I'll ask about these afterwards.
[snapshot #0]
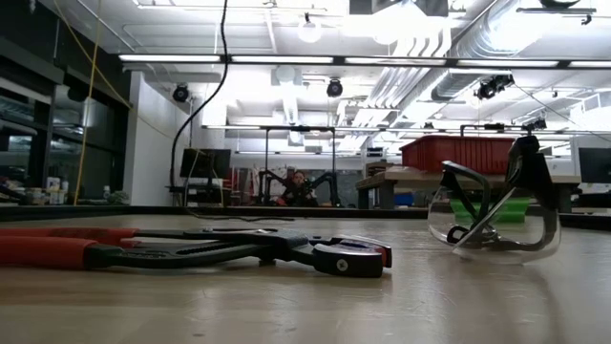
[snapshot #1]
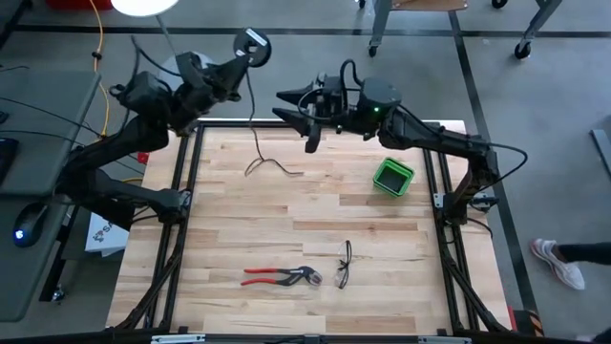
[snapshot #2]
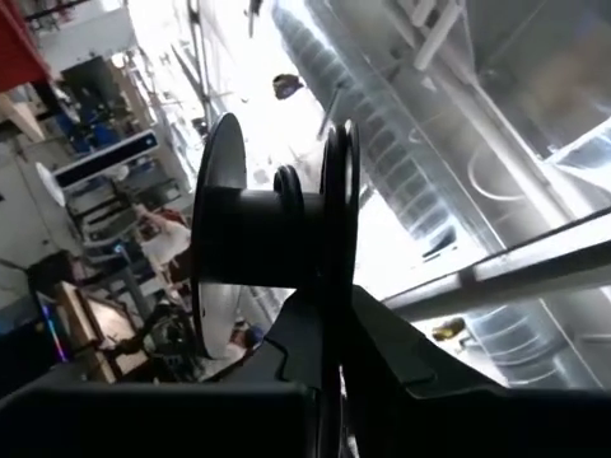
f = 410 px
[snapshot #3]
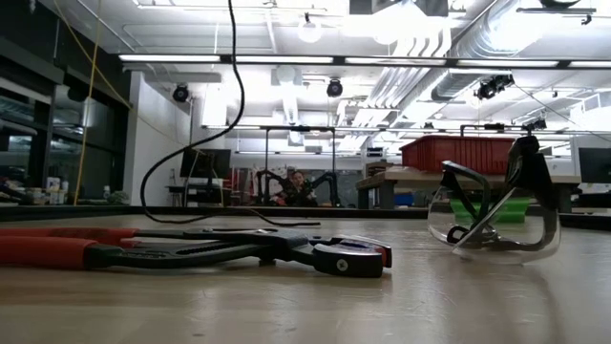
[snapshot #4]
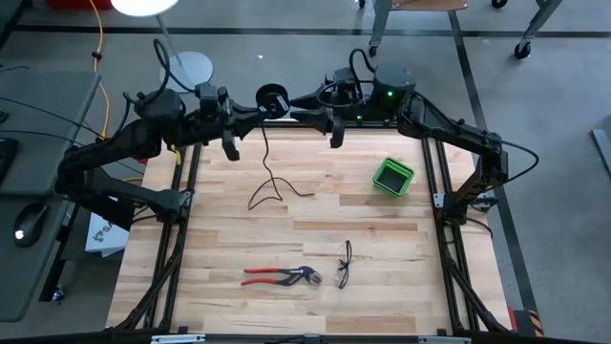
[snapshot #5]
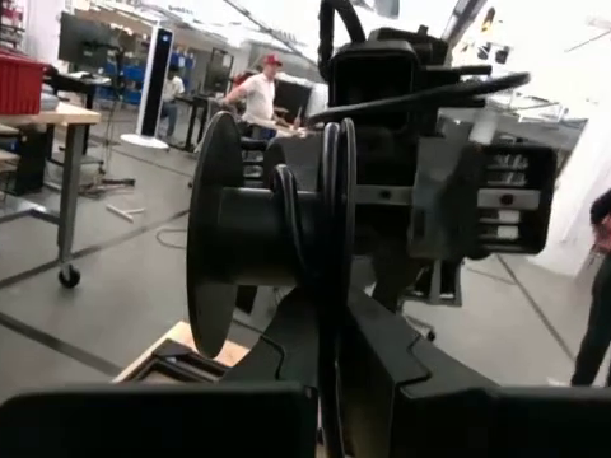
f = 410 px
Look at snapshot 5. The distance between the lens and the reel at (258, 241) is 11 cm.
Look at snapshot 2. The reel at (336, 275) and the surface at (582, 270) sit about 153 cm from each other.
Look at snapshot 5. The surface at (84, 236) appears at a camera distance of 316 cm.
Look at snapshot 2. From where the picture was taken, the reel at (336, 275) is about 10 cm away.
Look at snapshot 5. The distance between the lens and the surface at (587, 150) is 507 cm.
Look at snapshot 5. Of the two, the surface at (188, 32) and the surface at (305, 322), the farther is the surface at (188, 32).
